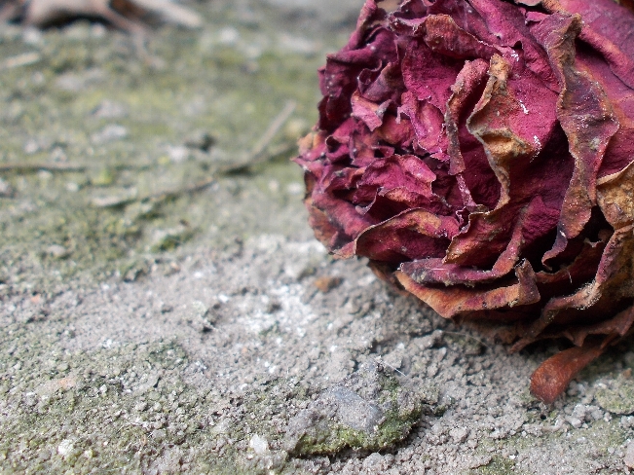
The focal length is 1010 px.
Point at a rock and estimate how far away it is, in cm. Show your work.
Pixel: (354, 416)
Endpoints: (282, 440), (416, 395)
Size in the image = sqrt((416 - 282)**2 + (440 - 395)**2) = 141 px
Actual size ~ 1.3 cm
Depth = focal length * actual size / size in the image = 1010 * 1.3 / 141 = 9.3 cm
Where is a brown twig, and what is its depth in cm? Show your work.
Pixel: (218, 170)
Endpoints: (95, 205), (294, 108)
Size in the image = sqrt((294 - 95)**2 + (205 - 108)**2) = 221 px
Actual size ~ 2.9 cm
Depth = focal length * actual size / size in the image = 1010 * 2.9 / 221 = 13.3 cm
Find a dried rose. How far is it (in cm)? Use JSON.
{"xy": [523, 151], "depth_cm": 9.1}
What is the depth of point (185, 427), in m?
0.095
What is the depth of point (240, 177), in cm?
13.4
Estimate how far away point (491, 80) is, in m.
0.091
